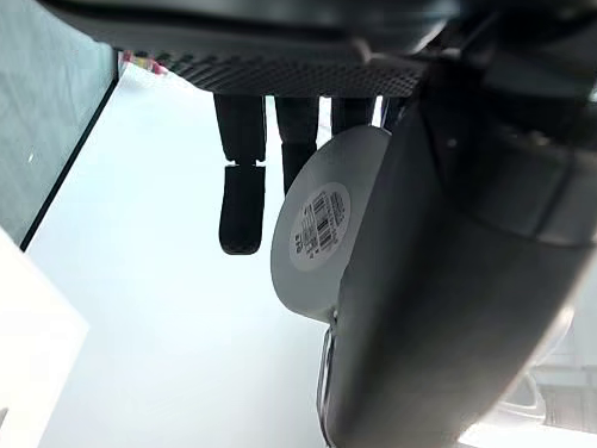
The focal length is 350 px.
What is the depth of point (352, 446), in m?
0.081
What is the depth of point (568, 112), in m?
0.046
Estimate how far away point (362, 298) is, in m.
0.065
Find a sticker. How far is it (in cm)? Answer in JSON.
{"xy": [319, 228], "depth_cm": 12.1}
